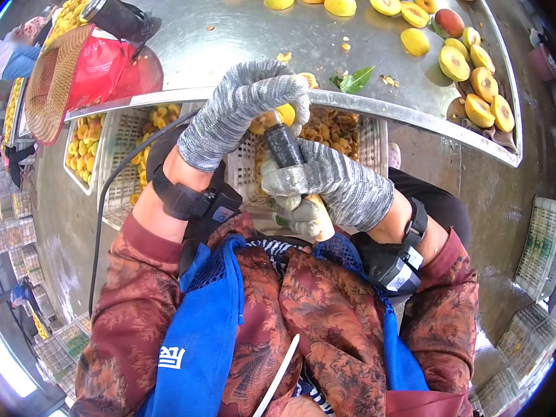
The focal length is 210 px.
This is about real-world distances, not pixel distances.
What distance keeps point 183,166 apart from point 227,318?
13.7 cm

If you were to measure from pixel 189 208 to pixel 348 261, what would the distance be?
24.5 centimetres

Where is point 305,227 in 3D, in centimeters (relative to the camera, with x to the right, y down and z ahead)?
(2.3, 1.7, 18.0)

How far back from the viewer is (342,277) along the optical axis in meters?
0.23

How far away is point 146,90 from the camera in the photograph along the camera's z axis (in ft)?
1.10

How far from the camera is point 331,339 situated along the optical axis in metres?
0.17

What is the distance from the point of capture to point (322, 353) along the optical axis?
140mm

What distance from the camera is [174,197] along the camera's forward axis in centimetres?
19.1

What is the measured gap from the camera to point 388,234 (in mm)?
203

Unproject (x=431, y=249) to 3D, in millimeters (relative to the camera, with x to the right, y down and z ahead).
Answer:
(167, 46, 186)

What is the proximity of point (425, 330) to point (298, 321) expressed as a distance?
0.470 ft

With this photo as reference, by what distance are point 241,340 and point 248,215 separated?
0.27m

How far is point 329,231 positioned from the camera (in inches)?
7.80

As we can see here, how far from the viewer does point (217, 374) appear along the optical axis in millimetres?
105

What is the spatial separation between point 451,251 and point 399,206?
0.09m

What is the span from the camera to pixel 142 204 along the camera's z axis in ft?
0.63

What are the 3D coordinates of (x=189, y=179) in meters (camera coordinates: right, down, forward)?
(-0.084, -0.027, 0.191)
